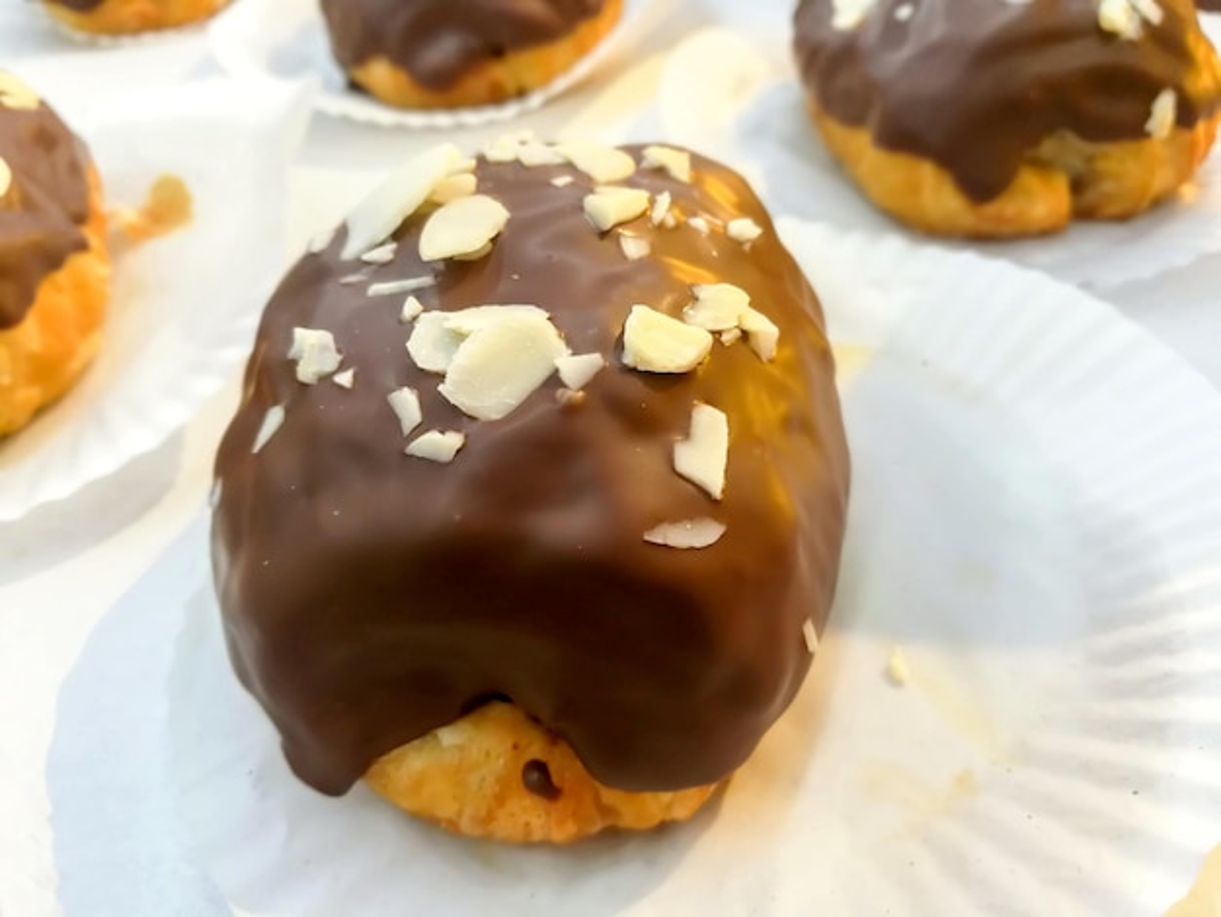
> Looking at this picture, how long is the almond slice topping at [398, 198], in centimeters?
2.0 centimeters.
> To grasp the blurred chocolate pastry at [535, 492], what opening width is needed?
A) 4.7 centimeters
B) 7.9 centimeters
B
